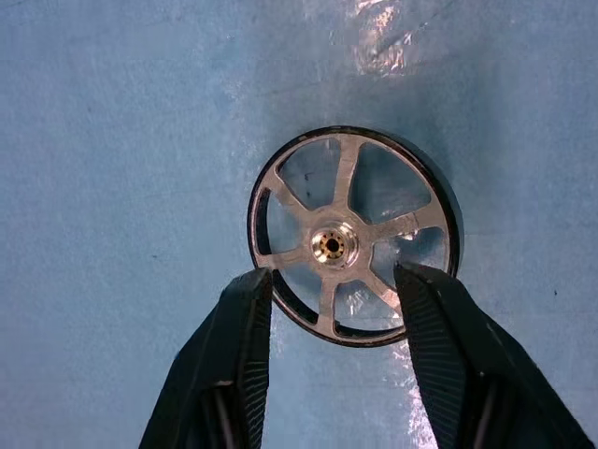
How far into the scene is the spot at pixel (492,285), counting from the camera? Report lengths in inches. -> About 5.7 in from the camera.
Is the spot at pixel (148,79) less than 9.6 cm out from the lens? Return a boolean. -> False
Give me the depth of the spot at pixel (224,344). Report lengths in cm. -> Maybe 7.0 cm.
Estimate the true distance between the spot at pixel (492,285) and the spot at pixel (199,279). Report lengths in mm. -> It comes to 131 mm.
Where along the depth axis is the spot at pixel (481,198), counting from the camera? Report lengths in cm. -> That's 13.5 cm.
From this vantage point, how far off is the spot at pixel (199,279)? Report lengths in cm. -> That's 18.1 cm.
